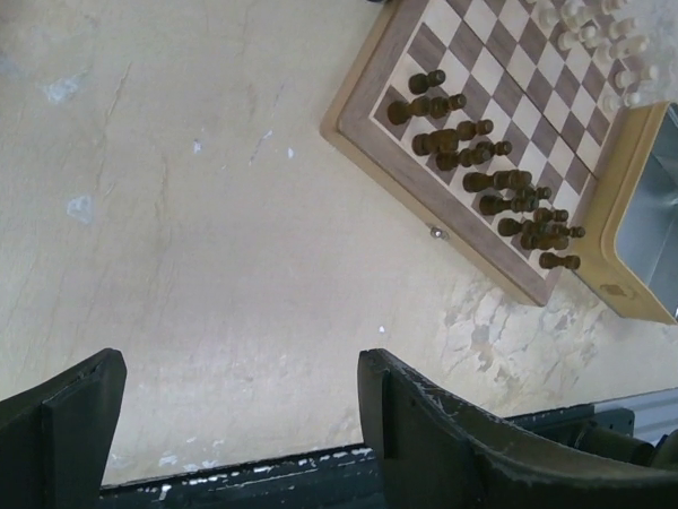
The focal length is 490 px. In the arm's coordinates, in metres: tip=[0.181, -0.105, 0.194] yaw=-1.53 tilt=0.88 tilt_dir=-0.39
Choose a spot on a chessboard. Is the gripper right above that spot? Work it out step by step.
Chessboard: pixel (536, 87)
Spot straight below the gripper: (128, 299)
Offset right in the picture: about 0.353 m
Offset up in the picture: about 0.180 m
Picture right, in the arm's axes = (cos(yaw), sin(yaw)) = (cos(-1.53), sin(-1.53)) = (0.041, -0.999)
Picture up, in the arm's axes = (-sin(yaw), cos(yaw)) = (0.999, 0.041)
Move = offset right * picture right + offset up * picture up = 0.353 * (0.041, -0.999) + 0.180 * (0.999, 0.041) = (0.194, -0.345) m
New position = tip + move = (0.181, -0.105) + (0.194, -0.345) = (0.375, -0.450) m
Length of the move = sqrt(0.194^2 + (-0.345)^2) = 0.396 m
Lined up (within 0.02 m)? 0.396 >= 0.02, so no
